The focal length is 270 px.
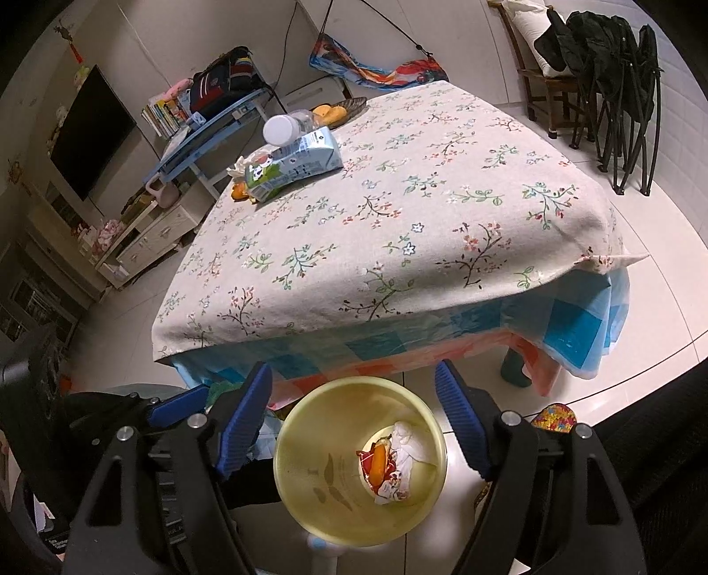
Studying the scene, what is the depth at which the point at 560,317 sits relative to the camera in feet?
0.670

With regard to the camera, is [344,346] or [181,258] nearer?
[344,346]

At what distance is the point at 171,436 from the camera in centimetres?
6.1

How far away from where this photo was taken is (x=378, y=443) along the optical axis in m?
0.464

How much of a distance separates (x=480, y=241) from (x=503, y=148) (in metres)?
0.128

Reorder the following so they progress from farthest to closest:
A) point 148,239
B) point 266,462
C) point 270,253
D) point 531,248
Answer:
point 148,239 > point 266,462 > point 270,253 > point 531,248

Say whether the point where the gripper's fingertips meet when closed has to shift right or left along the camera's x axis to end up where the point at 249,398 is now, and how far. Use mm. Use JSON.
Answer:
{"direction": "left", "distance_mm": 39}

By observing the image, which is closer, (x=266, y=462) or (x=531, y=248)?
(x=531, y=248)

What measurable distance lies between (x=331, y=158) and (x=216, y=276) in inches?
7.33

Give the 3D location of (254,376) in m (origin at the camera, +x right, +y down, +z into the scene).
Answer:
(-0.040, 0.032, 0.101)

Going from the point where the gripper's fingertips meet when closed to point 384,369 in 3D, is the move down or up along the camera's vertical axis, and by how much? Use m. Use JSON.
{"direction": "down", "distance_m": 0.064}

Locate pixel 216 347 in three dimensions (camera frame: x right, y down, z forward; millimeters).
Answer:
(-162, 59, 288)

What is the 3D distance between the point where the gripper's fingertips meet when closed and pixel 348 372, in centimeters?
21.7

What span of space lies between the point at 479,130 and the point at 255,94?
111.4 centimetres

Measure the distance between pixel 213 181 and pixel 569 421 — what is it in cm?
190.8

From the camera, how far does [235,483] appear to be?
10.96 inches

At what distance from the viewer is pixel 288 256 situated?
9.03 inches

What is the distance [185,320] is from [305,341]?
0.136m

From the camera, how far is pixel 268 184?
308 millimetres

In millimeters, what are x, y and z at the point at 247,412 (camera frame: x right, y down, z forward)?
(-38, 41, 85)

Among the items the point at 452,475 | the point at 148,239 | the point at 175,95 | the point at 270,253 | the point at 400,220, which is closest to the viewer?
the point at 400,220

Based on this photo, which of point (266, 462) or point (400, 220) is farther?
point (266, 462)

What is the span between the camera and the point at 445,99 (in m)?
0.339

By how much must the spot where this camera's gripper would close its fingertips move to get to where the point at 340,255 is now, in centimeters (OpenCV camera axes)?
(-1.1, -6.7, 7.1)

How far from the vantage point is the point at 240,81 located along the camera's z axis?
2.708 feet

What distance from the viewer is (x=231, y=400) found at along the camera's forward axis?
8.7 centimetres

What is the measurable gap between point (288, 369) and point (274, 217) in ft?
0.608
